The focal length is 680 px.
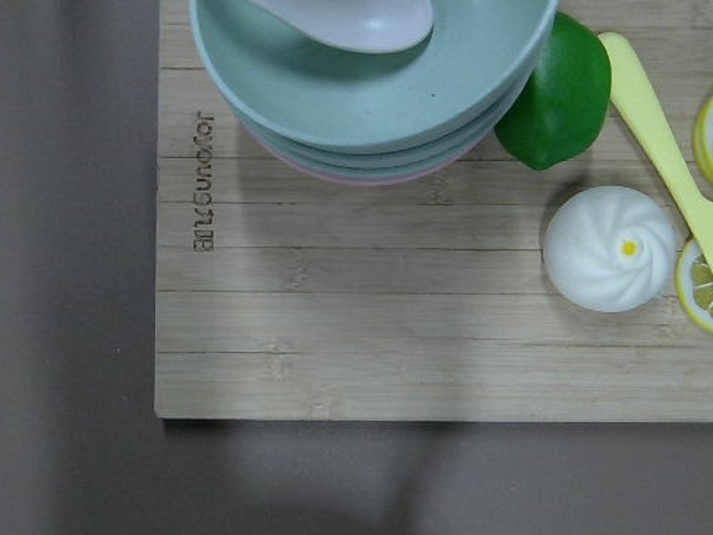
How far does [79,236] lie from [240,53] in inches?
5.70

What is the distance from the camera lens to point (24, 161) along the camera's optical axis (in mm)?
349

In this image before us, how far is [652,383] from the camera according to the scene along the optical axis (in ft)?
1.14

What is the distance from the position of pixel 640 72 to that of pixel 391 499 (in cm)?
24.9

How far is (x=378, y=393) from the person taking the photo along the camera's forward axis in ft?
1.12

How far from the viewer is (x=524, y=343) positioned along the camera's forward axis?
1.129 feet

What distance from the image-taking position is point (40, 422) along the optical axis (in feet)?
1.14

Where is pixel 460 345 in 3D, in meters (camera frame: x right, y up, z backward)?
(0.052, -0.039, -0.343)

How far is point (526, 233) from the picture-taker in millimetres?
345

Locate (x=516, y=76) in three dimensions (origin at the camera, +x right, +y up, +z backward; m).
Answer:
(0.053, 0.064, -0.228)

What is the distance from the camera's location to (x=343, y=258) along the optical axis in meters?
0.34

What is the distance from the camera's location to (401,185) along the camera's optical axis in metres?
0.34

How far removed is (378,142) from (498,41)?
0.08 m

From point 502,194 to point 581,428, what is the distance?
0.13 metres

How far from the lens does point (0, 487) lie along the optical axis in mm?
345

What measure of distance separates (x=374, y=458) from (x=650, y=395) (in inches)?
5.64

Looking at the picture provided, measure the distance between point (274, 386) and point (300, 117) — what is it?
0.14 meters

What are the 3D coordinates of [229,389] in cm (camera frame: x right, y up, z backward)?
(-6.4, -6.1, -34.0)
